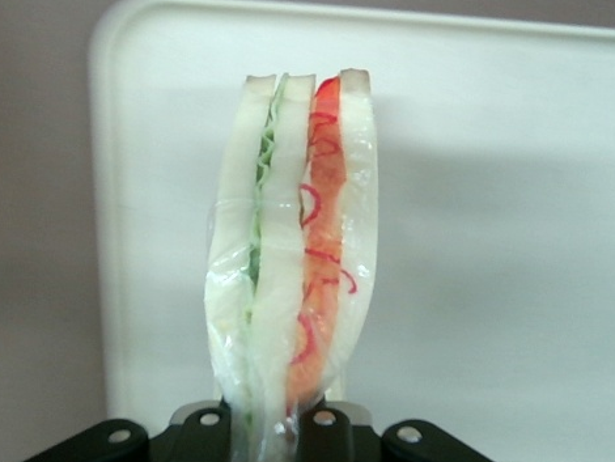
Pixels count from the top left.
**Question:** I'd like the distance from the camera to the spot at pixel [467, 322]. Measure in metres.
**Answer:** The camera is 0.282 m from the spot at pixel [467, 322].

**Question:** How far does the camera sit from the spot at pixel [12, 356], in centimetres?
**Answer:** Looks like 30.4 cm.

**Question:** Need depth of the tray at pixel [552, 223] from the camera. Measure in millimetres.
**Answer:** The camera is 261 mm from the tray at pixel [552, 223].

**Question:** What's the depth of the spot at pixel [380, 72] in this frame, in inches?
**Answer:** About 9.5 in from the camera.

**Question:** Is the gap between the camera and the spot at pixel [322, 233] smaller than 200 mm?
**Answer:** yep

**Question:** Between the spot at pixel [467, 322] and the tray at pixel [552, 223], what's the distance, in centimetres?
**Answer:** roughly 7.1 cm

